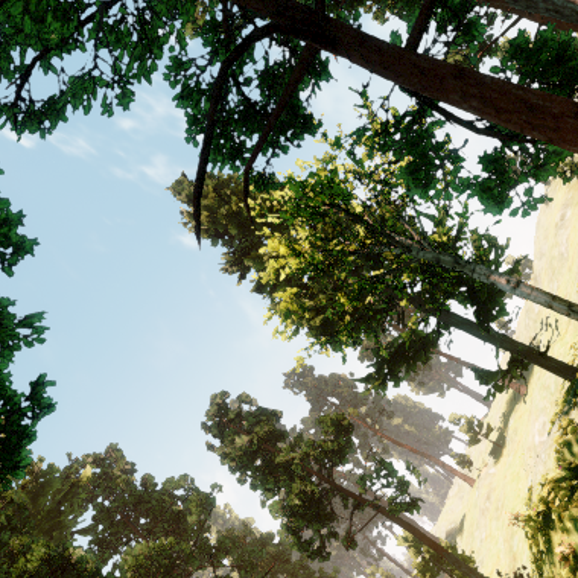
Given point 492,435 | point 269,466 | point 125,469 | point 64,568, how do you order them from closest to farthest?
point 64,568 < point 269,466 < point 125,469 < point 492,435

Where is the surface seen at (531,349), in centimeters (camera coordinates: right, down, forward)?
(1163, 300, 2312)

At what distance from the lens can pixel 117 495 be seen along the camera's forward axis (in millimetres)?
39524

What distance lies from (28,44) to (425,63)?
33.6 ft

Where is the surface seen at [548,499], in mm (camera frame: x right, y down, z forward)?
(6108, 5003, 10973)

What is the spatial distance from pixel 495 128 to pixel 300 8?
4.58 meters

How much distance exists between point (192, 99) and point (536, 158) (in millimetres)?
7145

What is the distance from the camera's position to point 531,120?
6838 millimetres

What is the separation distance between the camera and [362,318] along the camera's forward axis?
85.6 feet

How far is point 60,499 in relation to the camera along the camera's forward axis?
117 ft

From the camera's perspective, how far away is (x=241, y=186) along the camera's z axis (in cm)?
3153

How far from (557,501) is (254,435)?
75.3ft

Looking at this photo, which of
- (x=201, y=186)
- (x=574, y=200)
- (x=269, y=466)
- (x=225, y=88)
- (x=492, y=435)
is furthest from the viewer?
(x=492, y=435)

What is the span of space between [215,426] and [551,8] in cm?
2827

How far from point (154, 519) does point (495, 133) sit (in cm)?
3992

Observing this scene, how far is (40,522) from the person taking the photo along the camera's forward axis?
115ft

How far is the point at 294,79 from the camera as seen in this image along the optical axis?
374 inches

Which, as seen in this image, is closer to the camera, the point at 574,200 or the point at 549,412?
the point at 549,412

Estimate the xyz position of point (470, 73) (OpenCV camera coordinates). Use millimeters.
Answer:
(2613, -3035, 7365)

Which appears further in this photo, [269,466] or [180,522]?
[180,522]

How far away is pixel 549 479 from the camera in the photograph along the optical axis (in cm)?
1121

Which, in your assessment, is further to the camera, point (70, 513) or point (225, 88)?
point (70, 513)

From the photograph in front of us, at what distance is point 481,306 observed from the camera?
23224 millimetres
